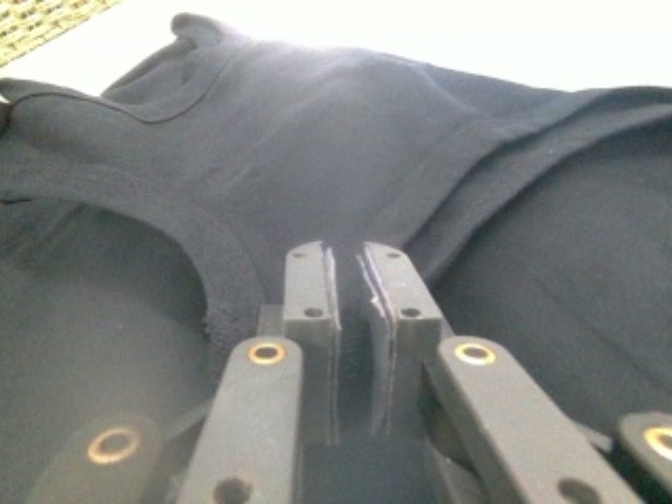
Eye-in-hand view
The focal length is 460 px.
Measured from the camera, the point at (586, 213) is seventeen centimetres away.
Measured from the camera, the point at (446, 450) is seven centimetres away.
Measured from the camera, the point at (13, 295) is nineteen centimetres away.
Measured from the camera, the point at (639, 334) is fourteen centimetres away.
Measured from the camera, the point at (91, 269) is nineteen centimetres away.
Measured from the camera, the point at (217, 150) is nineteen centimetres away.
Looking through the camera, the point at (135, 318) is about eighteen centimetres away.
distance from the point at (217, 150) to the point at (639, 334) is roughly sixteen centimetres
